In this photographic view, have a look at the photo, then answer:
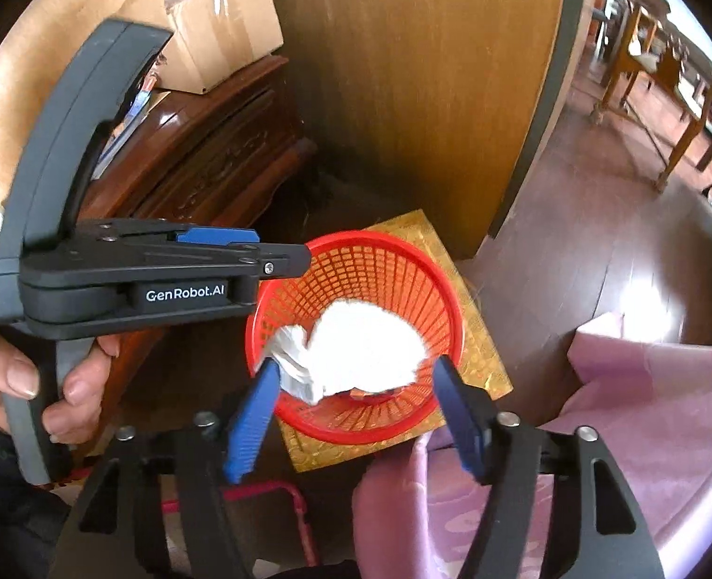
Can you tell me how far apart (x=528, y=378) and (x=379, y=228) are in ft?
1.487

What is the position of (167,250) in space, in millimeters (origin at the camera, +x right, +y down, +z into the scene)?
(-56, -11, 72)

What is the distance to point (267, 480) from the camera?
1.747 ft

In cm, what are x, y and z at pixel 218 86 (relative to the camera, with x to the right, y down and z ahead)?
(-23.1, -33.9, 35.3)

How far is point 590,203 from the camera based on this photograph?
65.7 centimetres

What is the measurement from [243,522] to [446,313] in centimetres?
68.3

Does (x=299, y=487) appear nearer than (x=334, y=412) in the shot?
No

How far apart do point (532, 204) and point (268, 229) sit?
75.0 centimetres

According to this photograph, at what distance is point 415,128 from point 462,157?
0.096m

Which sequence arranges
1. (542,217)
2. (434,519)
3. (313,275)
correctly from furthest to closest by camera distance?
(542,217) → (313,275) → (434,519)

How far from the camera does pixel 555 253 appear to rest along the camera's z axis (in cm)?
62.4

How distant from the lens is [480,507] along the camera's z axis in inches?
8.72

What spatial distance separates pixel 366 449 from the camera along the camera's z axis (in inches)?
15.01

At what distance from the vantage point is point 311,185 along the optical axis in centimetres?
71.6

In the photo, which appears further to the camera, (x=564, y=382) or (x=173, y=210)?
(x=564, y=382)

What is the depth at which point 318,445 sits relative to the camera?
0.395 metres

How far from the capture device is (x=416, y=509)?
19.4 cm

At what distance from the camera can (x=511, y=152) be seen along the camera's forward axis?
346 mm

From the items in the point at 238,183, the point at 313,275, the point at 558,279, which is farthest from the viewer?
the point at 558,279

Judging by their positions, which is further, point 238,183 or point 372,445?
point 238,183

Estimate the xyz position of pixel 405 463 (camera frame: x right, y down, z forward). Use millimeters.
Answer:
(65, 229, 326)

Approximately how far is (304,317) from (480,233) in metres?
0.403

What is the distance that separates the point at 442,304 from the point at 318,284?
15.9cm
